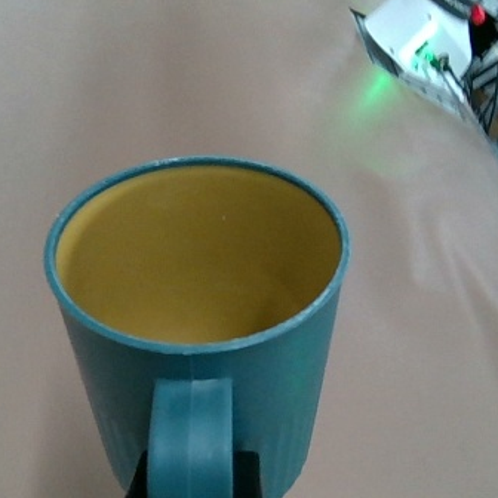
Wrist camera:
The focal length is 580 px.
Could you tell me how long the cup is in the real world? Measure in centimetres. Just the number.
10.0
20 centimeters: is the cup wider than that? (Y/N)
N
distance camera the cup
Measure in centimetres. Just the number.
17.8
